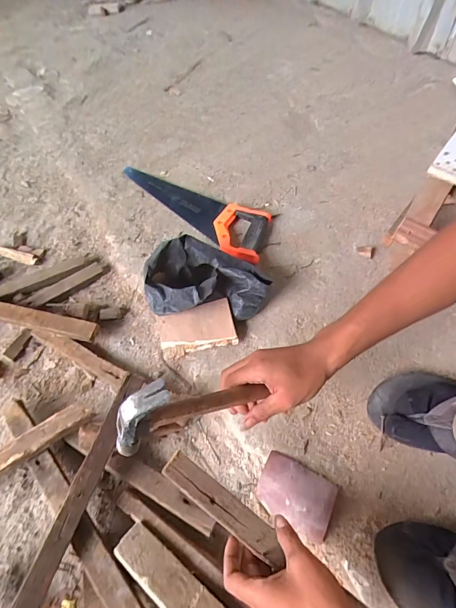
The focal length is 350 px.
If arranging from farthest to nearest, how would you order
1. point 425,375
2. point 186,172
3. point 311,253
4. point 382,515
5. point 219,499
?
1. point 186,172
2. point 311,253
3. point 425,375
4. point 382,515
5. point 219,499

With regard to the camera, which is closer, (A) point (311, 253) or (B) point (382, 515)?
(B) point (382, 515)

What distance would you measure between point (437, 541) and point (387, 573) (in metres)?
0.070

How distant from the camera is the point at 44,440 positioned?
1.625 ft

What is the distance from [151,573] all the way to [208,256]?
450 millimetres

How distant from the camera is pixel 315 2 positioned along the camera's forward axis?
1.250m

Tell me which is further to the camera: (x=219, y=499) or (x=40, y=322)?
(x=40, y=322)

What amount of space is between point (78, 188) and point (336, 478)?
2.691 feet

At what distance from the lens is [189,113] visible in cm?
99.4

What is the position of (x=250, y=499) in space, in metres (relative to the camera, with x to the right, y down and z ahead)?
(0.031, 0.278, 0.496)

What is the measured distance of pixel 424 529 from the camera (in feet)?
1.388

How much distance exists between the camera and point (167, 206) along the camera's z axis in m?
0.794

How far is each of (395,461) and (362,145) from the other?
0.731 meters

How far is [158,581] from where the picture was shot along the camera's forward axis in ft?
1.365

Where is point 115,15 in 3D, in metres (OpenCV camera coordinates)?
(-0.442, -1.135, 1.377)

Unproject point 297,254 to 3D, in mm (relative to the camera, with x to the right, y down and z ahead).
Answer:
(138, -97, 695)

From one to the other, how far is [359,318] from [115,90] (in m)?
1.061

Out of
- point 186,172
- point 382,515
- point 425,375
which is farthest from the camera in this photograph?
point 186,172

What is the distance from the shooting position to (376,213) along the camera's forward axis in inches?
29.21

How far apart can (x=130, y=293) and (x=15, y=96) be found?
0.911 meters

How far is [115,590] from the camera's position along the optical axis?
0.416 metres

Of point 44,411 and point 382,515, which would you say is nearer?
point 382,515

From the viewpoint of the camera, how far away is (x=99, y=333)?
642 mm
